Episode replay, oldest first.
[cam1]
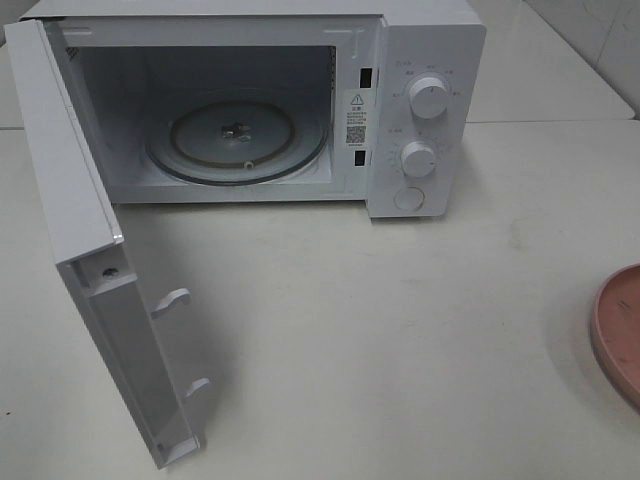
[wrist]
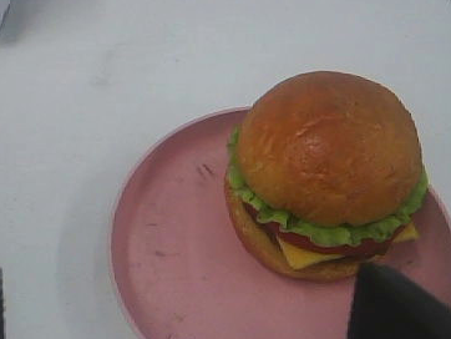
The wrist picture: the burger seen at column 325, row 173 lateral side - Right.
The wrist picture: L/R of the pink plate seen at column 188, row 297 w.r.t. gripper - Right.
